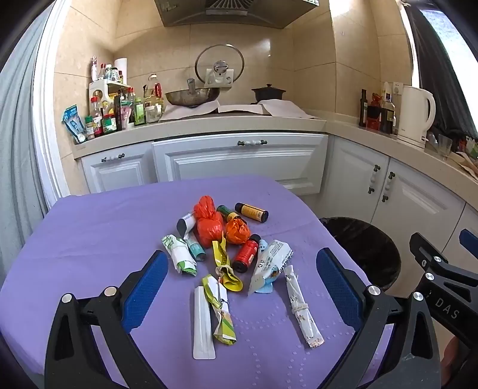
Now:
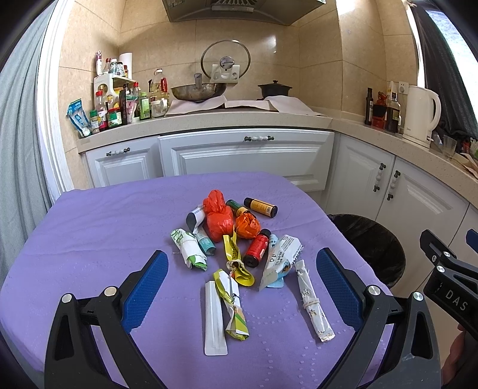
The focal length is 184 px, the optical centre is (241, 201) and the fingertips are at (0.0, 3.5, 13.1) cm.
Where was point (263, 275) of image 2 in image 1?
[251, 280]
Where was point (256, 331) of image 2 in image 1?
[244, 336]
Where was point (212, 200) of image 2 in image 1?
[202, 206]
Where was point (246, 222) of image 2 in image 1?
[236, 227]
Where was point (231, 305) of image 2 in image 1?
[219, 310]
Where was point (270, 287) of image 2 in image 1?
[259, 292]
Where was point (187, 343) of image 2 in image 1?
[177, 346]
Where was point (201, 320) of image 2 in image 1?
[190, 324]
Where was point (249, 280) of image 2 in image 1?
[238, 286]
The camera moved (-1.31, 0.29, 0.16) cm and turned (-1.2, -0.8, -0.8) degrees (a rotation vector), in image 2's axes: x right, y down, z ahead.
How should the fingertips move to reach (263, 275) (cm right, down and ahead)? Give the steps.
Same point in image 1: (251, 280)
Lens distortion: small
With the camera's turn undone = (251, 280) rotated by (1.2, 0.8, 0.8) degrees = (252, 276)
Parallax in x = 252 - 263 = -11 px
Pixels from centre = 252 - 241 = 11 px
Depth = (focal length * move right - pixels from centre * move ahead) / parallax = (184 * (-1.31) - 11 * 0.16) / (-11) = (-241.04 - 1.76) / (-11) = -242.8 / (-11) = 22.1 cm
Right of the camera ~ 2.8 cm
Down from the camera ~ 9.5 cm
From the fingertips = (right, down, depth) - fingertips = (2.8, 9.5, 22.1) - (0.0, 3.5, 13.1) = (2.8, 6.0, 9.0) cm
Is that point where the fingertips would close? no
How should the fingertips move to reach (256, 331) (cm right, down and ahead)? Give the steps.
Same point in image 1: (244, 336)
Lens distortion: too large to triangulate
Depth ~ 16.4 cm
Right of the camera ~ 1.6 cm
Down from the camera ~ 14.3 cm
From the fingertips = (right, down, depth) - fingertips = (1.6, 14.3, 16.4) - (0.0, 3.5, 13.1) = (1.6, 10.8, 3.3) cm
Is that point where the fingertips would close? no
